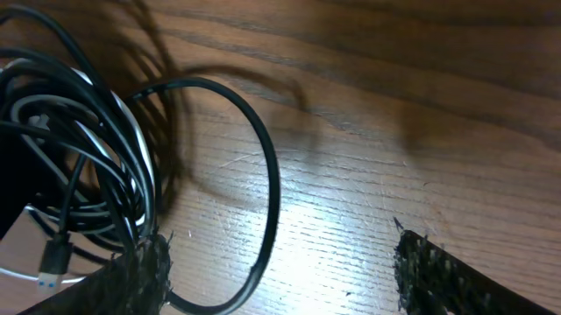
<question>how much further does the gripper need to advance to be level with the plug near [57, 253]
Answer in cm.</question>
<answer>~5.4cm</answer>
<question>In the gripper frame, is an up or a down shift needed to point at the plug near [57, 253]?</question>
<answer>Down</answer>
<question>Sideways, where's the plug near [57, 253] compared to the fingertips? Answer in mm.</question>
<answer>Left: 129mm</answer>
